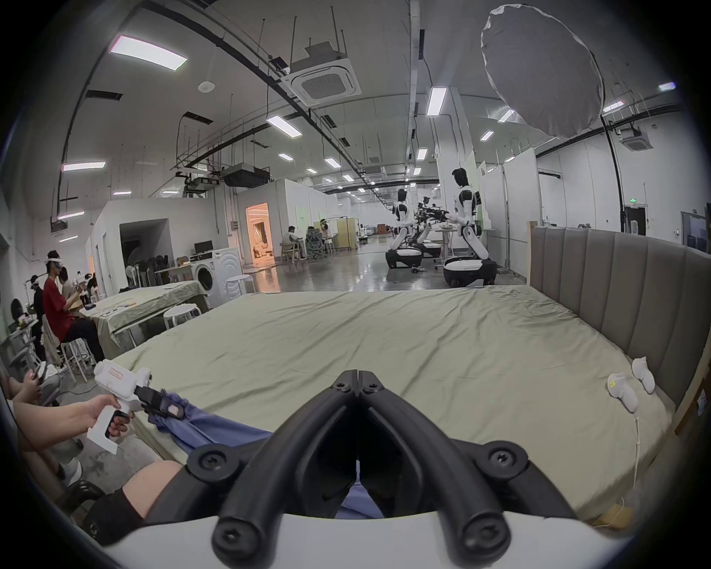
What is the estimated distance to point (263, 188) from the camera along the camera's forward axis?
6980 millimetres

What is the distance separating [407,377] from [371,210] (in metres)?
8.020

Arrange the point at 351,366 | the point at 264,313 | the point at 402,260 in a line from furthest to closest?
the point at 402,260 > the point at 264,313 > the point at 351,366

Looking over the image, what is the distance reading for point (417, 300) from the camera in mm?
988

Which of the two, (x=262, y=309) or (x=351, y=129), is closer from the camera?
(x=262, y=309)

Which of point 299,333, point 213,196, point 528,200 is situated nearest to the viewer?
point 299,333

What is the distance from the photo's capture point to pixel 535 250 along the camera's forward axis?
34.49 inches

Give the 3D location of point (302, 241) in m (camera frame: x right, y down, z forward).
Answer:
(-1.843, -1.511, 7.167)

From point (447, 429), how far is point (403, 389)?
5.61 inches

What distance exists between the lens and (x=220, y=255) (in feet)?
8.457

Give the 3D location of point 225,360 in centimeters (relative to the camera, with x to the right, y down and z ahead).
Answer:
(-43.0, 25.0, 58.5)

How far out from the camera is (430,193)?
749.2 centimetres

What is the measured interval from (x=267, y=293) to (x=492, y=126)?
912.9cm

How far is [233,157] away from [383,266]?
7272mm

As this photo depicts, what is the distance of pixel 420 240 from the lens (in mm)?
5121

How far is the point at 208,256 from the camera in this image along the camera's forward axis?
8.207 ft

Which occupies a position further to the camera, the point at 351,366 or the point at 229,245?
the point at 229,245

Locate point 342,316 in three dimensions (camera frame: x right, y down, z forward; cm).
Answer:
(-5.3, 13.4, 89.3)

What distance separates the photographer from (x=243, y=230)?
24.357 ft

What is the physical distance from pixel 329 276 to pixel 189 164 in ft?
19.137

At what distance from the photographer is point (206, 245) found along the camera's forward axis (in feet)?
21.074

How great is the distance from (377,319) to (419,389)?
0.416m

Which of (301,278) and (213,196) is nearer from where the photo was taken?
(301,278)
